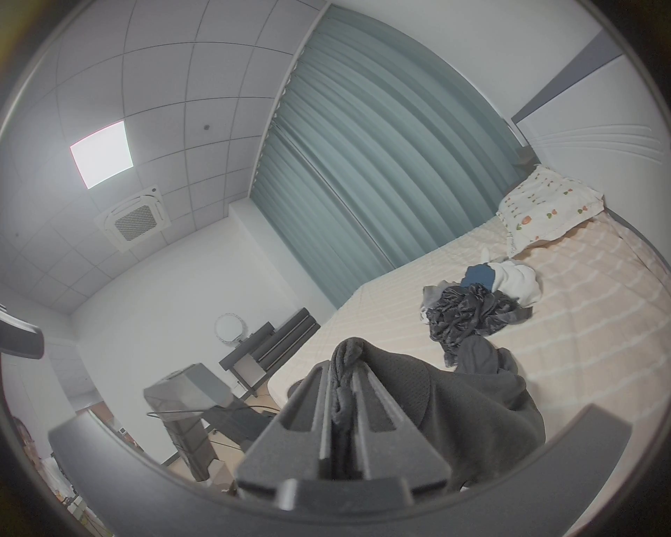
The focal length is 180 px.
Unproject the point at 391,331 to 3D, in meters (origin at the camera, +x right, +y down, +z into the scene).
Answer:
(0.274, 0.303, 0.828)

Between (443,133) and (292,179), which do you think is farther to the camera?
(292,179)

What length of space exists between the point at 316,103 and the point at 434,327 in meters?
2.323

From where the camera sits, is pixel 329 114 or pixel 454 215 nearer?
pixel 454 215

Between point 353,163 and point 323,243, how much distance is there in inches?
49.05

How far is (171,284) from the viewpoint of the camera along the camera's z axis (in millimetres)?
2467

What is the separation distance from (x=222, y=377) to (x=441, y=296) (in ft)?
10.673

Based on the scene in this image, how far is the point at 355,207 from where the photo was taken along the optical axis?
6.655 feet

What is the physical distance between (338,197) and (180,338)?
10.624 ft

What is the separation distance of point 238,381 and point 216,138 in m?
3.556

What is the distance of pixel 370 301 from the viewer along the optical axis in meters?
1.414

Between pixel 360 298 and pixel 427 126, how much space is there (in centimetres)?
163.9

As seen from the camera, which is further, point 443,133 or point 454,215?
point 454,215

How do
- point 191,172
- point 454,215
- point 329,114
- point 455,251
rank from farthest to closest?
point 191,172, point 329,114, point 454,215, point 455,251

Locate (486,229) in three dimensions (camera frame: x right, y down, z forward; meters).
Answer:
(0.939, -0.243, 0.900)

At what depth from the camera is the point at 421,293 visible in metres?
0.942

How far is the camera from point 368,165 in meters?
1.663

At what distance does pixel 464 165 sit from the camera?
114.9 cm

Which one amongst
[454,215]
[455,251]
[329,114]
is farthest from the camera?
[329,114]

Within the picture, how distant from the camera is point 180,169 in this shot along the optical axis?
65.44 inches

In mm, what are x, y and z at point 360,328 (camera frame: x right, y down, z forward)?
(158, 376, 1102)

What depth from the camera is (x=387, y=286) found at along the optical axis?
147.7 cm

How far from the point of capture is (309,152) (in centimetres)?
198.0
